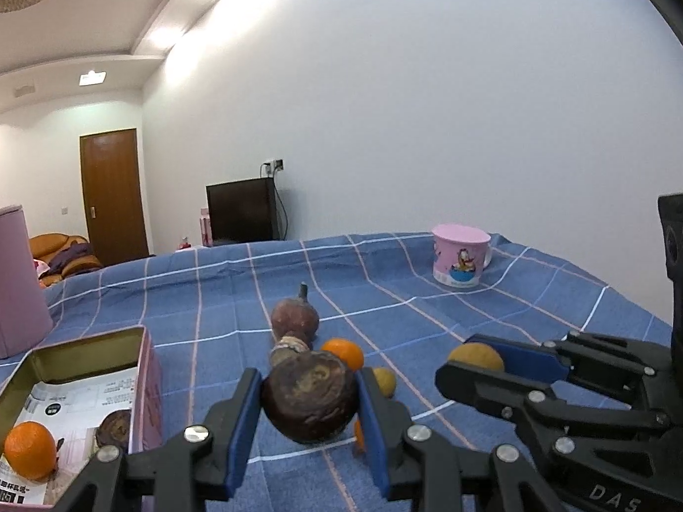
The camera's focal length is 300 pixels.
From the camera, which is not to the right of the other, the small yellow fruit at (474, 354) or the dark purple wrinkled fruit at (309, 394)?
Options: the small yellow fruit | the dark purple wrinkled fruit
the dark purple wrinkled fruit
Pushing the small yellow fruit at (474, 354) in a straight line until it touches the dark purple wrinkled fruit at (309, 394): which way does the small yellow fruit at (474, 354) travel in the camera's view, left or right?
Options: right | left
left
